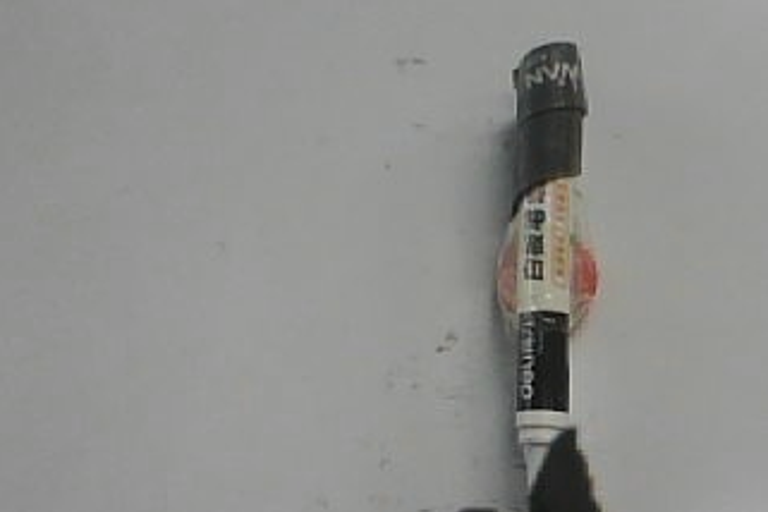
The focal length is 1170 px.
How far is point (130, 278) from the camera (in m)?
0.362
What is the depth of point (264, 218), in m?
0.364
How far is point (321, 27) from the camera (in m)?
0.378
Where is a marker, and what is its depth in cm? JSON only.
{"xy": [549, 77], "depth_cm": 33.6}
